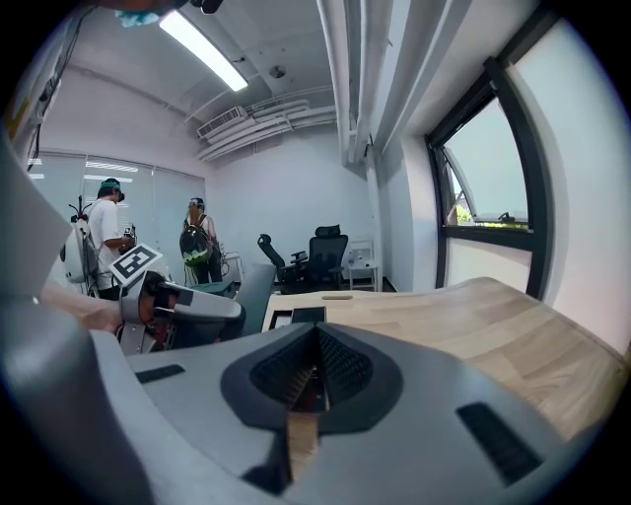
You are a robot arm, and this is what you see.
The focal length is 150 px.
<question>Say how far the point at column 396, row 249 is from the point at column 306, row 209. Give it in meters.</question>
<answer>1.47 metres</answer>
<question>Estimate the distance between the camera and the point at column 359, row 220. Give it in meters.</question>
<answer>2.21 metres</answer>
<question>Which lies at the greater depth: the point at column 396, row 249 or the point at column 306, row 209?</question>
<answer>The point at column 306, row 209</answer>
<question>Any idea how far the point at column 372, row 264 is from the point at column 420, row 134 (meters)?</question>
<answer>1.51 metres</answer>
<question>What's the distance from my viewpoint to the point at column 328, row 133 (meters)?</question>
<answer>2.08 metres</answer>
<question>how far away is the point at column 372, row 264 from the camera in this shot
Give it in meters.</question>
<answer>1.84 metres</answer>
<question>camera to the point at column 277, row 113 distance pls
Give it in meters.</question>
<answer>1.70 metres</answer>
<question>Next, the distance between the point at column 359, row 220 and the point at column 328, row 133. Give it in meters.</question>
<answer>1.53 metres</answer>
